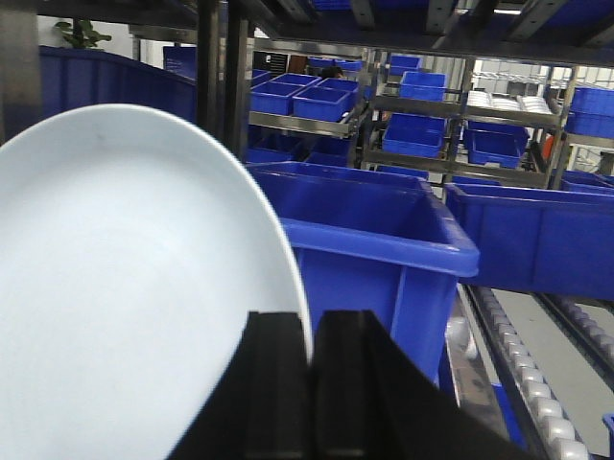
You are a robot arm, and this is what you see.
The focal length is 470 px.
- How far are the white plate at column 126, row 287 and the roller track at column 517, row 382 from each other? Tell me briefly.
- About 483 millimeters.
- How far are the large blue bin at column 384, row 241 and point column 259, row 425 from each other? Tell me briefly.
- About 258 millimeters.
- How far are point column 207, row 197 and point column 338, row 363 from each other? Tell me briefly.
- About 84 millimeters.
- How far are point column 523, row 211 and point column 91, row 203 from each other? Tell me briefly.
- About 811 millimeters.
